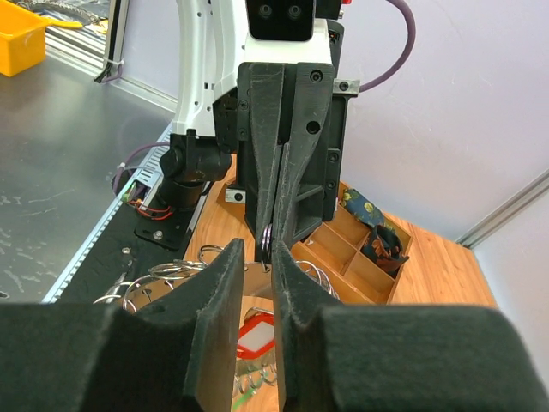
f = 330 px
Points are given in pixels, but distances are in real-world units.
The estimated distance from the point at <328, 113> to the point at <206, 71> is 29 cm.
The estimated distance from the point at <372, 201> to the point at <191, 50> is 63 cm.
The estimated distance from the point at <439, 90> to the point at <527, 339> is 56 cm.
The estimated depth of the point at <527, 339> from the camera is 70 cm.
